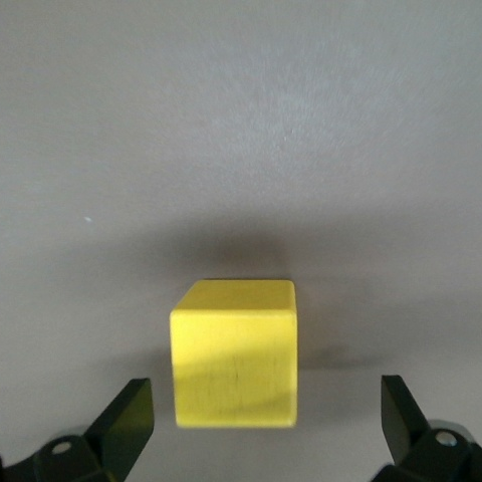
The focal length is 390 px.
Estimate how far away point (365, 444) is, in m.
0.210
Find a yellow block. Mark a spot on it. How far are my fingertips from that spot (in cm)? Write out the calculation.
Where the fingertips would meet: pixel (267, 384), depth ~ 16.4 cm
Yellow block: pixel (235, 354), depth ~ 15.1 cm
Ahead = object depth - fingertip depth = 15.1 - 16.4 = -1.3 cm
Right of the fingertips ~ -1.1 cm
Down from the fingertips ~ -1.6 cm
Straight-line distance = sqrt(ahead**2 + right**2 + down**2) = sqrt((-1.3)**2 + (-1.1)**2 + (-1.6)**2) = 2.3 cm
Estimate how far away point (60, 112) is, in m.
0.180
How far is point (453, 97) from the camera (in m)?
0.182
